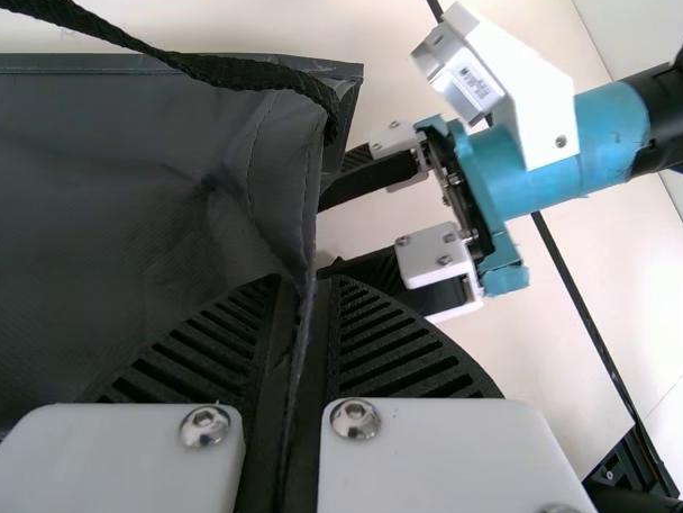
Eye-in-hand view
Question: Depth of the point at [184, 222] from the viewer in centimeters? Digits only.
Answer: 27

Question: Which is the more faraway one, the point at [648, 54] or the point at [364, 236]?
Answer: point at [648, 54]

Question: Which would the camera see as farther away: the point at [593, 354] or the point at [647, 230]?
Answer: point at [647, 230]

